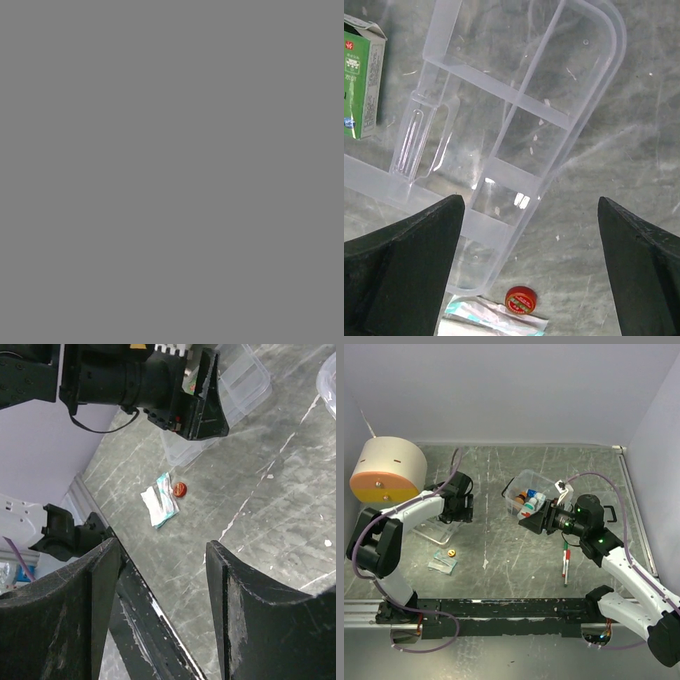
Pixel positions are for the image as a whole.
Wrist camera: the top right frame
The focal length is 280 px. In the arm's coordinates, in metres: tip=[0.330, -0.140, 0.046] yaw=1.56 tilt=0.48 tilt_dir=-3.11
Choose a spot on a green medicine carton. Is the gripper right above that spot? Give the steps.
Green medicine carton: pixel (349, 77)
Where the gripper would land: (544, 177)
Error right in the image ≈ -0.099 m
Error up in the image ≈ 0.065 m
Image right, in the arm's axes = (cos(yaw), sin(yaw)) = (cos(1.56), sin(1.56)) = (0.011, 1.000)
Image up, in the arm's axes = (-sin(yaw), cos(yaw)) = (-1.000, 0.011)
Move = error right × image right + error up × image up = -0.099 × (0.011, 1.000) + 0.065 × (-1.000, 0.011) = (-0.066, -0.098) m
Target = tip + move = (0.330, -0.140) + (-0.066, -0.098) = (0.264, -0.238) m
Distance to move = √((-0.066)² + (-0.098)²) = 0.118 m
Lined up (within 0.02 m)? 0.118 ≥ 0.02, so no
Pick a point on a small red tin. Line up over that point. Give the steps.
Small red tin: pixel (521, 300)
Where the gripper would land: (544, 177)
Error right in the image ≈ -0.019 m
Error up in the image ≈ -0.110 m
Image right, in the arm's axes = (cos(yaw), sin(yaw)) = (cos(1.56), sin(1.56)) = (0.011, 1.000)
Image up, in the arm's axes = (-sin(yaw), cos(yaw)) = (-1.000, 0.011)
Move = error right × image right + error up × image up = -0.019 × (0.011, 1.000) + (-0.110) × (-1.000, 0.011) = (0.110, -0.020) m
Target = tip + move = (0.330, -0.140) + (0.110, -0.020) = (0.440, -0.160) m
Distance to move = √(0.110² + (-0.020)²) = 0.112 m
Lined up before moving (within 0.02 m)? 0.112 ≥ 0.02, so no
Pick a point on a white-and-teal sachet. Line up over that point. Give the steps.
White-and-teal sachet: pixel (492, 321)
Where the gripper would land: (544, 177)
Error right in the image ≈ -0.045 m
Error up in the image ≈ -0.136 m
Image right, in the arm's axes = (cos(yaw), sin(yaw)) = (cos(1.56), sin(1.56)) = (0.011, 1.000)
Image up, in the arm's axes = (-sin(yaw), cos(yaw)) = (-1.000, 0.011)
Move = error right × image right + error up × image up = -0.045 × (0.011, 1.000) + (-0.136) × (-1.000, 0.011) = (0.136, -0.046) m
Target = tip + move = (0.330, -0.140) + (0.136, -0.046) = (0.466, -0.186) m
Distance to move = √(0.136² + (-0.046)²) = 0.144 m
Lined up before moving (within 0.02 m)? 0.144 ≥ 0.02, so no
